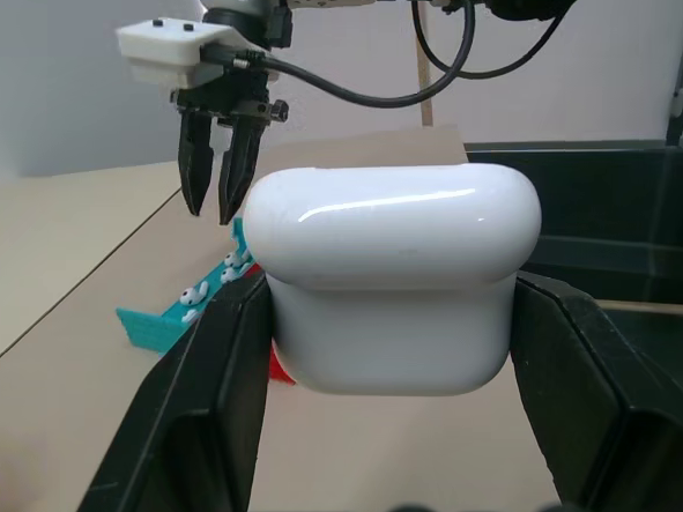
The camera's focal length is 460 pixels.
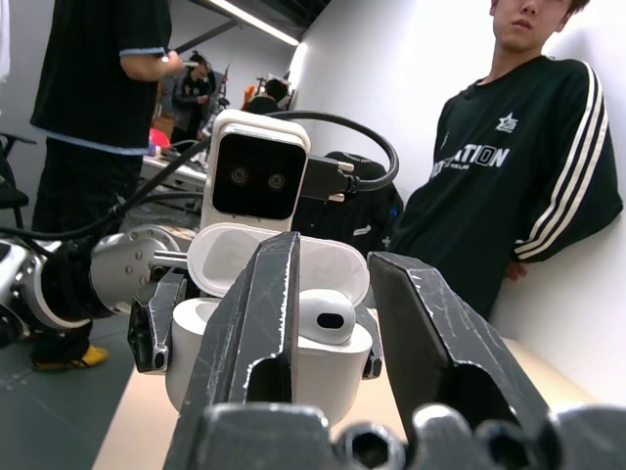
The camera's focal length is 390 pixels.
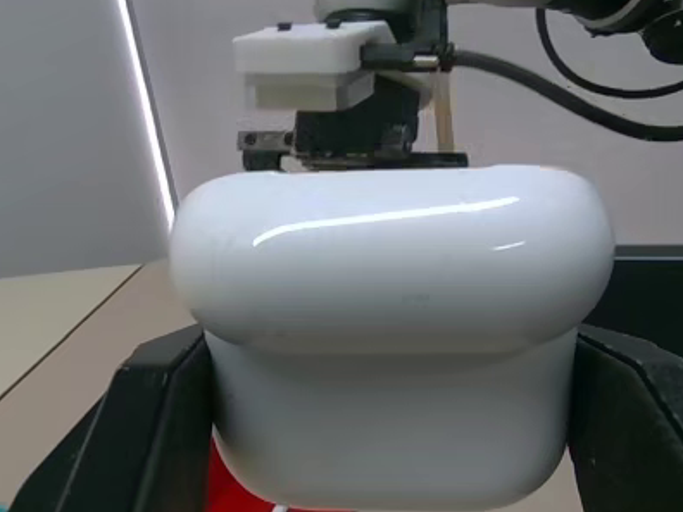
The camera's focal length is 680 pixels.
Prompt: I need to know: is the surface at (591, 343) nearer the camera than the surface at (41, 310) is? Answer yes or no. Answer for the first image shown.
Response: Yes

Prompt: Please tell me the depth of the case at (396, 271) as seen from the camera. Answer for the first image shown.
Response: 77 millimetres

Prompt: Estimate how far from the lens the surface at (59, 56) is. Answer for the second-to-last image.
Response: 1082 millimetres

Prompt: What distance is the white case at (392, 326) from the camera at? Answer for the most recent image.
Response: 78 millimetres

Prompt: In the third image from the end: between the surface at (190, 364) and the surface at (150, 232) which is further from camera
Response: The surface at (150, 232)

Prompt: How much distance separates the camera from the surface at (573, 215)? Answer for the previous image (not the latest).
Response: 820 millimetres

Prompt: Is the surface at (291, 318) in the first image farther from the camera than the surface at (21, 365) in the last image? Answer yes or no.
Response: No

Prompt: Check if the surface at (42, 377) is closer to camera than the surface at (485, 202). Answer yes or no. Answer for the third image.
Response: No

